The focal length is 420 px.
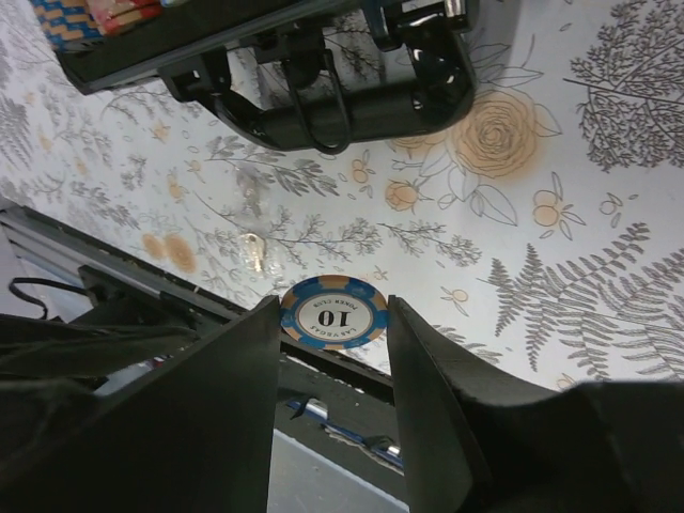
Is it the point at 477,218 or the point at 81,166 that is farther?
the point at 81,166

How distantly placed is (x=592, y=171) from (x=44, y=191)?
1.760 ft

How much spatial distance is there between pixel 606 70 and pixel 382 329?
12.8cm

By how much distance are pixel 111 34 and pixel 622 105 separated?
23.4 cm

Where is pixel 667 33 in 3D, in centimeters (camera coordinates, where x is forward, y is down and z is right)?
(14.1, -7.6, 11.1)

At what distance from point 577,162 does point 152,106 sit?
0.278 m

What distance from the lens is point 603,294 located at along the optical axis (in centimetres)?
19.3

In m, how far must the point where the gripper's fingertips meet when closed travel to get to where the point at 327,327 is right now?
0.011

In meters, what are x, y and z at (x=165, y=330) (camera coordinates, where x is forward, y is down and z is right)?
(0.203, 0.035, -0.085)

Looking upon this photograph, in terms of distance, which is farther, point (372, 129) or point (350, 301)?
point (372, 129)

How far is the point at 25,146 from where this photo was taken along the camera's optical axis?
17.58 inches

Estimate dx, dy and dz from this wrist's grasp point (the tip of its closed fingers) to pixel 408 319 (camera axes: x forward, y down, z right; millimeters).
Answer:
(-34, -1, 21)

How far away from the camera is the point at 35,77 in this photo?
369mm

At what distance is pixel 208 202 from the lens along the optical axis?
320 mm

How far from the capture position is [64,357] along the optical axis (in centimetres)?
17.3

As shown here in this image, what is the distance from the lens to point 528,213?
0.194 meters

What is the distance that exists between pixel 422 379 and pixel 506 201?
14.1 centimetres

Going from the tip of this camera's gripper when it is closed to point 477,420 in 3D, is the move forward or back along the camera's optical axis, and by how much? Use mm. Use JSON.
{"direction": "back", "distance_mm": 101}

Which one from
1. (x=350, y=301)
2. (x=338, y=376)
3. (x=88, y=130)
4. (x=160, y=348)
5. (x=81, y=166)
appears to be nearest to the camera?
(x=350, y=301)

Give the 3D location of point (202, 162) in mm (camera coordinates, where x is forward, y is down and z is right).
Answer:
(302, -69, -100)

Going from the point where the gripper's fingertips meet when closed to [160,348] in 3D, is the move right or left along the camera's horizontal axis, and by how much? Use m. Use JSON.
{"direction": "left", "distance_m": 0.080}

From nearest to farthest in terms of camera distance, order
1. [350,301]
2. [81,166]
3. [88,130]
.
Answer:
[350,301], [88,130], [81,166]

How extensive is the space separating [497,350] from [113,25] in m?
0.253

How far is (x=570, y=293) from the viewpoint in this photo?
0.201m

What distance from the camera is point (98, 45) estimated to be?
0.223m

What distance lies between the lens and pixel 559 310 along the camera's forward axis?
20.8 centimetres

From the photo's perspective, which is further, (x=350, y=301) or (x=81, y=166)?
(x=81, y=166)
